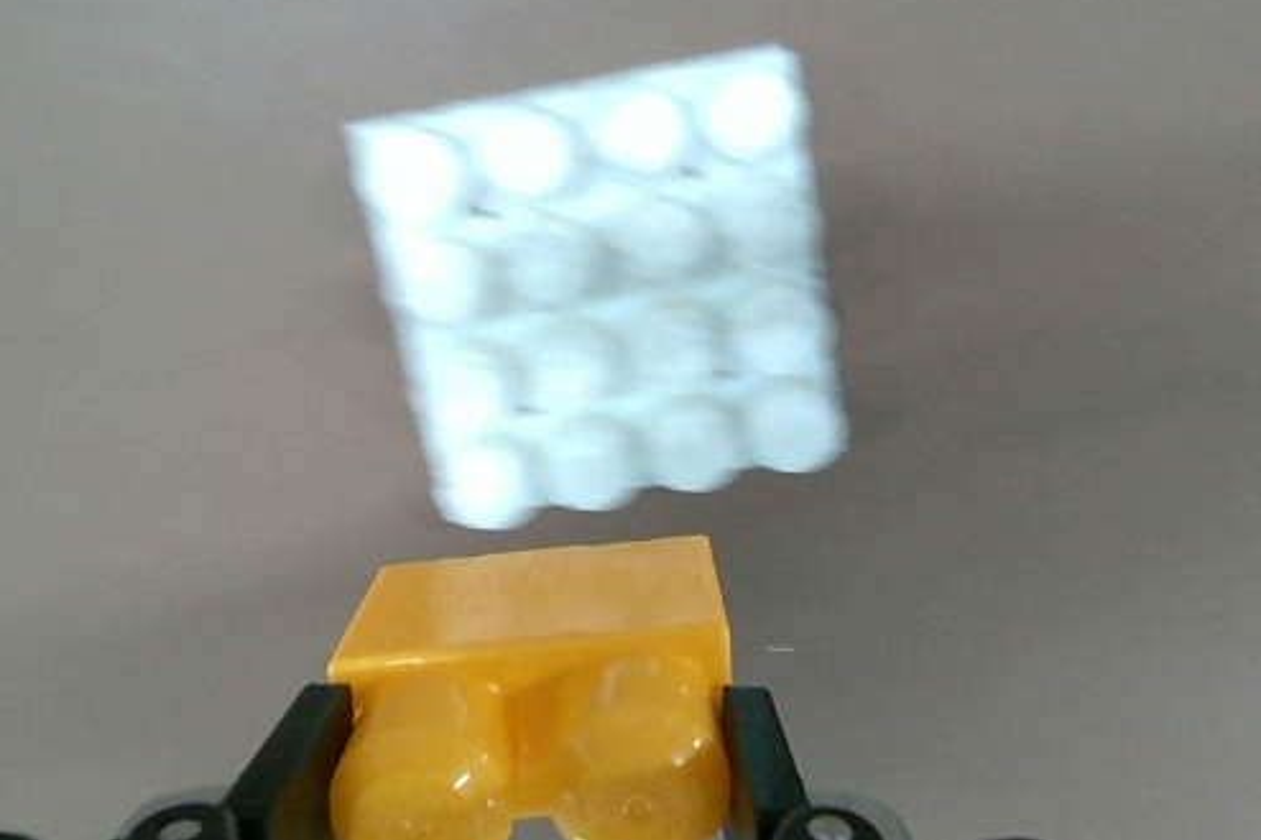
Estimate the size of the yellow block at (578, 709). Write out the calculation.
Actual size ~ 5.3 cm
Edges: (355, 729), (718, 698)
Apparent size = sqrt((718 - 355)**2 + (729 - 698)**2) = 364 px
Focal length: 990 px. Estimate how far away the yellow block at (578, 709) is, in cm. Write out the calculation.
Distance = focal length * actual size / apparent size = 990 * 5.3 / 364 = 14.4 cm
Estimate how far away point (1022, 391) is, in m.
0.325
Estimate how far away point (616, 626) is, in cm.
15.3
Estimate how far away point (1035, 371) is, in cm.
32.3
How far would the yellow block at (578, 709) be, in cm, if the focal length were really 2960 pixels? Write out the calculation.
Distance = focal length * actual size / apparent size = 2960 * 5.3 / 364 = 43.1 cm
